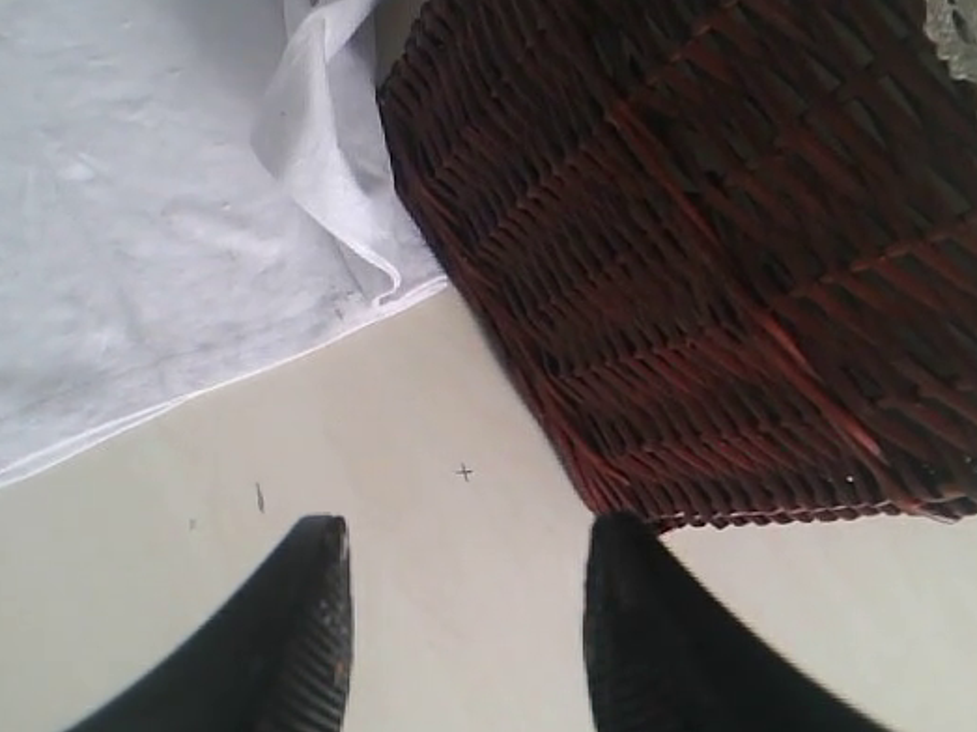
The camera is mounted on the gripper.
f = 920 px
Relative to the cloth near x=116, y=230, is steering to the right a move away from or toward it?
Away from
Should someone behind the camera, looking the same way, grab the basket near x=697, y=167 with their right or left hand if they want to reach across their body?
Left
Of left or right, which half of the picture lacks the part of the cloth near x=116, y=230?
Right
